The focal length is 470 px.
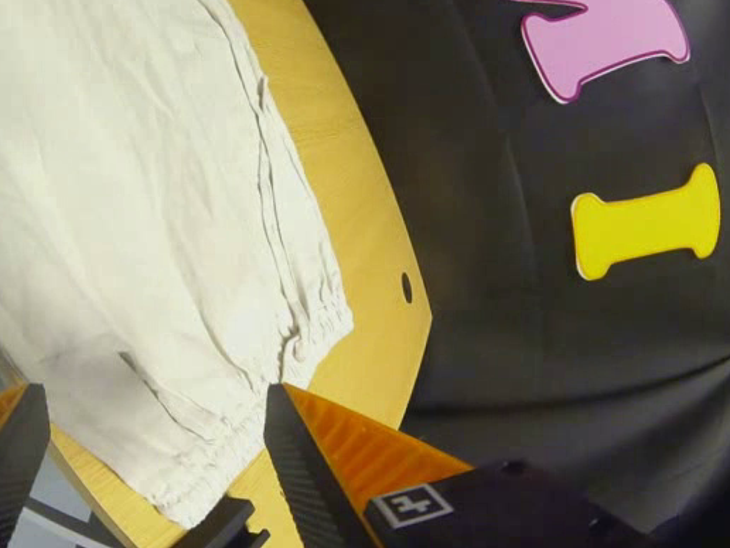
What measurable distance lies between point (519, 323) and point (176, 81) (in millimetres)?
802

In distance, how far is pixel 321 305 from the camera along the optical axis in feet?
1.292

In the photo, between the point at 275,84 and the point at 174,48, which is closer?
the point at 174,48

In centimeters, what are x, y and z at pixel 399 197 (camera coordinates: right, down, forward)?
(6.9, -15.6, 85.2)

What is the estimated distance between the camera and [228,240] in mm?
288

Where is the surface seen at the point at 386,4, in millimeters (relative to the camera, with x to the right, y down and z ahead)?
(84, -492, 653)

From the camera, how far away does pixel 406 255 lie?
32.71 inches

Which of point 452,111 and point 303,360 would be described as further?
point 452,111

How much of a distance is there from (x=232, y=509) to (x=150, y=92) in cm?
29.4

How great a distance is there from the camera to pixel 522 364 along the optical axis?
35.04 inches

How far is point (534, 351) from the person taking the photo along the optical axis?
88.0 cm

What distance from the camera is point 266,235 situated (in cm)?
34.1

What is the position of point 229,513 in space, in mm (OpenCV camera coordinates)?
(-59, 163, 229)

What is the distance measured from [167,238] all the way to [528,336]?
80.7cm

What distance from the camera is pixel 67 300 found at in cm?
15.9

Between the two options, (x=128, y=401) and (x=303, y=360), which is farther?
(x=303, y=360)

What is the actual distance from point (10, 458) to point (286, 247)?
296 millimetres

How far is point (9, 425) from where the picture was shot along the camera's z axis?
0.090 m

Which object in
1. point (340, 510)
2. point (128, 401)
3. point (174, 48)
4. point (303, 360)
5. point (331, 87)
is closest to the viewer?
point (340, 510)

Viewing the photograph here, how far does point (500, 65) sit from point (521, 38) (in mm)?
64

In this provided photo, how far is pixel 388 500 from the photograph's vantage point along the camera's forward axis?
3.42 inches

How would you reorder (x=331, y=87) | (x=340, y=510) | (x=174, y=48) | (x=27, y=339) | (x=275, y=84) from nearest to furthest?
(x=340, y=510) → (x=27, y=339) → (x=174, y=48) → (x=275, y=84) → (x=331, y=87)

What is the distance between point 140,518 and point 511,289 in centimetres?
77.9
